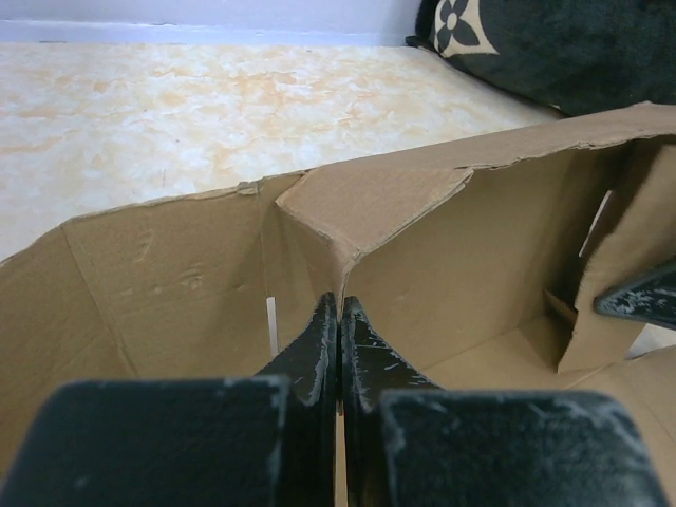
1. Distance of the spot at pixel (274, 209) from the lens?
Roughly 0.175 m from the viewpoint.
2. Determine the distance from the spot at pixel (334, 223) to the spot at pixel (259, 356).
0.115 m
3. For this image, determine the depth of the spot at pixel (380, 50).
Its depth is about 0.596 m.
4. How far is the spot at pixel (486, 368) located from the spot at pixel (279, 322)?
Straight line: 0.168 m.
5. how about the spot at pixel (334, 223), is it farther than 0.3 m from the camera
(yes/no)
no
